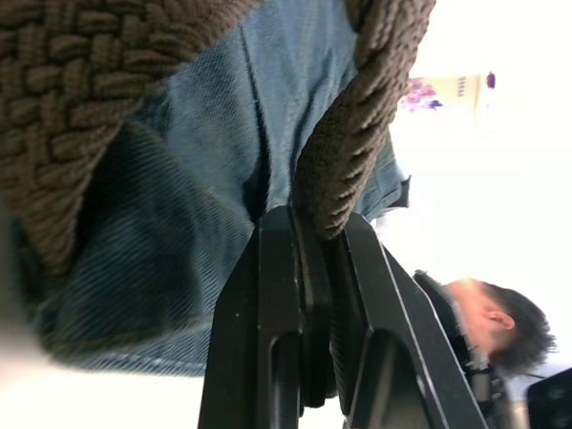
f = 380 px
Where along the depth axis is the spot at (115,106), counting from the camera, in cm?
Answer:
6.3cm.
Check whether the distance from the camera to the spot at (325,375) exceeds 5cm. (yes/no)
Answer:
Yes.
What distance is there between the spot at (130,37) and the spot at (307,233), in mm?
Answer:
45mm.
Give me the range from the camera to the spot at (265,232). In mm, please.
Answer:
73mm.
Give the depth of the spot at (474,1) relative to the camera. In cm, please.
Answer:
63.6cm.
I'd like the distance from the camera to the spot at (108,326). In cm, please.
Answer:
7.7cm.
